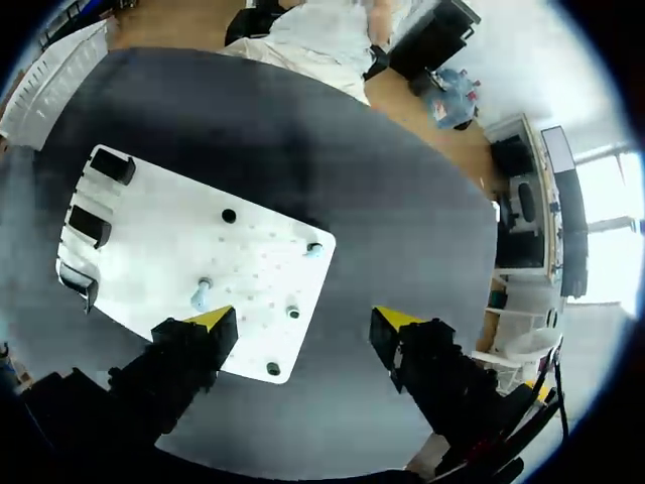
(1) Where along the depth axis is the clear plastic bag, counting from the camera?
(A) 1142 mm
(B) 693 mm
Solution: A
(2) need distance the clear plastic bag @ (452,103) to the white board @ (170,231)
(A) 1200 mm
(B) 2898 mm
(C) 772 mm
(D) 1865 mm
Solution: D
